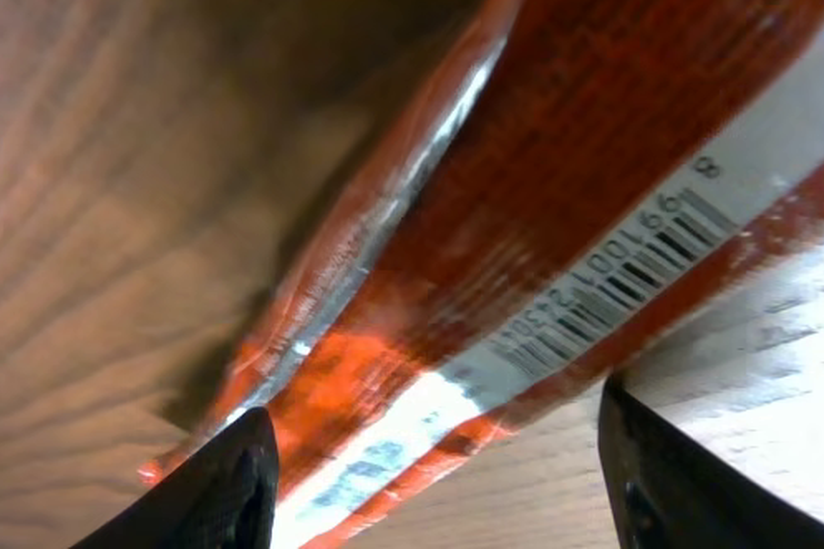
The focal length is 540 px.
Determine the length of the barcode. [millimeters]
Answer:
38mm or so.
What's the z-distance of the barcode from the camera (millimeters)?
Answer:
Somewhere near 71mm.
